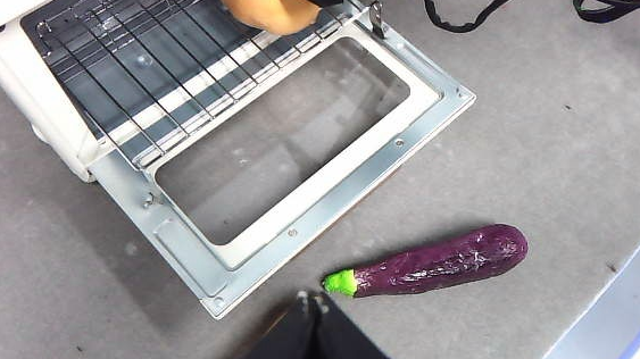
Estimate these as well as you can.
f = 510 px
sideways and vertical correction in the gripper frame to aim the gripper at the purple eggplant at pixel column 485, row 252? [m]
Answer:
right by 0.132 metres, down by 0.104 metres
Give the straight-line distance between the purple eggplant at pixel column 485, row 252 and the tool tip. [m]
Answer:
0.308 metres
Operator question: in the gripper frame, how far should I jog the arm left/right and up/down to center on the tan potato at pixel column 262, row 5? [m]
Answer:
left by 0.040 metres, up by 0.076 metres
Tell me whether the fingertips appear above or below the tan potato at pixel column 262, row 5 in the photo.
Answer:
below
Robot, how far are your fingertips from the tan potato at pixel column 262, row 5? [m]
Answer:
0.319 metres
